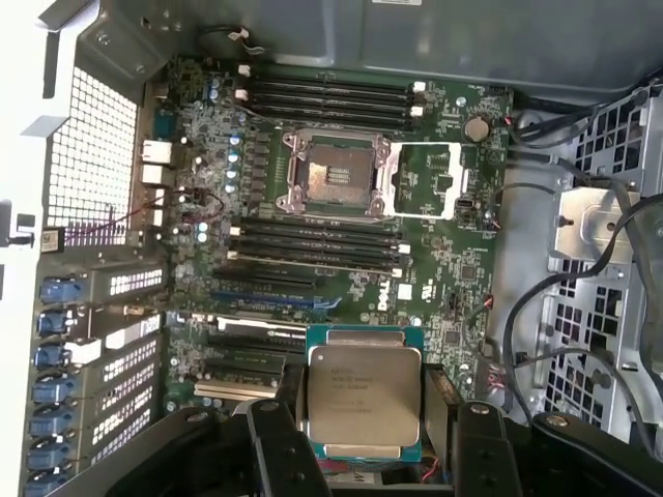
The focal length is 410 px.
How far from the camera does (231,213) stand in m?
0.359

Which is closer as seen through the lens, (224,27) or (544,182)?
(224,27)

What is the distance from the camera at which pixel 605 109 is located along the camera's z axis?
1.059 feet

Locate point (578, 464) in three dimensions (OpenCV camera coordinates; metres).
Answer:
(0.058, 0.050, 0.096)

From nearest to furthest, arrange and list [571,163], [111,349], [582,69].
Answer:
1. [111,349]
2. [582,69]
3. [571,163]

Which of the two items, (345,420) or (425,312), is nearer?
(345,420)

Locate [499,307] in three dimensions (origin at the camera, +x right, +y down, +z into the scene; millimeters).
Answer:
(153, 49, 372)

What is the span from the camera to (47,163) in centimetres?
21.5

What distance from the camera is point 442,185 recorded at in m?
0.355

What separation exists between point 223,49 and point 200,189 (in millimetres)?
118

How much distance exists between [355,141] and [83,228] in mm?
219

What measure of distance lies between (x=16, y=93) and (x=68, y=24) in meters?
0.048

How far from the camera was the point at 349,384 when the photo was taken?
156mm

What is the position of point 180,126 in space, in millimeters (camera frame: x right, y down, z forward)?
(-133, -111, 356)

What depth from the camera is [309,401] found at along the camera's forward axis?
155 mm

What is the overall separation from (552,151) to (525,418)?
24.2cm

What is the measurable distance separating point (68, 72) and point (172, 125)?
0.131 metres

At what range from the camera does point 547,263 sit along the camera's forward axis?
0.370 metres

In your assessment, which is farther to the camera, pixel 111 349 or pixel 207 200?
pixel 207 200

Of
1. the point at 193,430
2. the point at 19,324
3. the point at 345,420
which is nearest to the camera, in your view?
the point at 193,430

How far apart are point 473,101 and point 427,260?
0.143 meters

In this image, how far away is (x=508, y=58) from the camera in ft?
1.007

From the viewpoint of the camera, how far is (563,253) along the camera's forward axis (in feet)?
0.901
